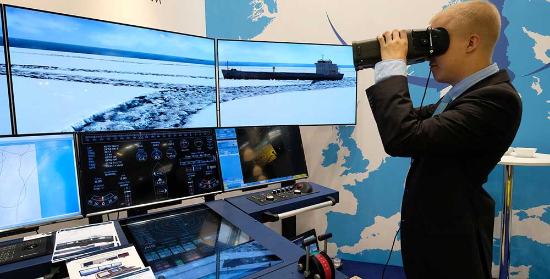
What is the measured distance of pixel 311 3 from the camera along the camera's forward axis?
97.4 inches

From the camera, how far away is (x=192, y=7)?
252 cm

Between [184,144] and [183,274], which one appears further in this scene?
[184,144]

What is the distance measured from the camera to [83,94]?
162 centimetres

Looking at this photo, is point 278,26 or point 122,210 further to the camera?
point 278,26

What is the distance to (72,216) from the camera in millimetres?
1299

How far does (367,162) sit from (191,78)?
5.31ft

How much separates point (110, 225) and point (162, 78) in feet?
3.19

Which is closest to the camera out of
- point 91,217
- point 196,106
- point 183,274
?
point 183,274

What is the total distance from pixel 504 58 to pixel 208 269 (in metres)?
2.47

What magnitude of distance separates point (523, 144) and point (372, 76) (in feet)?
3.96

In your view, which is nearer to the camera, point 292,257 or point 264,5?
point 292,257

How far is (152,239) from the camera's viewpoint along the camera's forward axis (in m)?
1.18

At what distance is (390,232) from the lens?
256cm

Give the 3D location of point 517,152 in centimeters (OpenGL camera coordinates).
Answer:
(157, -9, -189)

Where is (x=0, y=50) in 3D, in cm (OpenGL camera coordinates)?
(-131, 43, -139)

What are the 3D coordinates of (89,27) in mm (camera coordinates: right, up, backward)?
(-1021, 619, -1605)

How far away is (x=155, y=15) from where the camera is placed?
2.20 metres

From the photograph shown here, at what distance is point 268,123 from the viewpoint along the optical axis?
2.20 m

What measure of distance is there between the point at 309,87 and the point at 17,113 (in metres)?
1.78

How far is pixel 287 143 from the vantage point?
203 cm

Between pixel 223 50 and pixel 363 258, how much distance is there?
217 cm

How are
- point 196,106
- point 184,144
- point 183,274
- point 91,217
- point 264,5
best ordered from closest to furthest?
point 183,274 → point 91,217 → point 184,144 → point 196,106 → point 264,5
